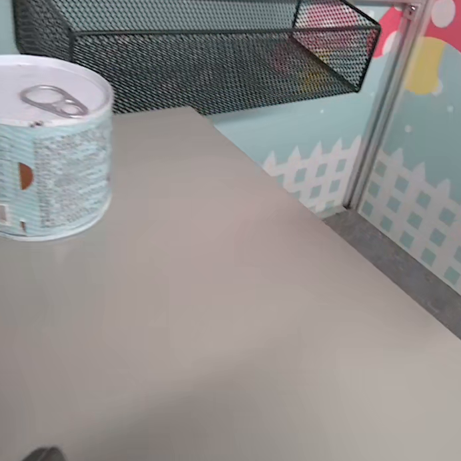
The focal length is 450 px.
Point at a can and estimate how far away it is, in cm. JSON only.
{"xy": [28, 148], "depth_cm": 20.1}
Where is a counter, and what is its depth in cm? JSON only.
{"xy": [225, 354], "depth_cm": 20.2}
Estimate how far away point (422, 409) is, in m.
0.20
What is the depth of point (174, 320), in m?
0.21
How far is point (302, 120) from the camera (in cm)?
81.4
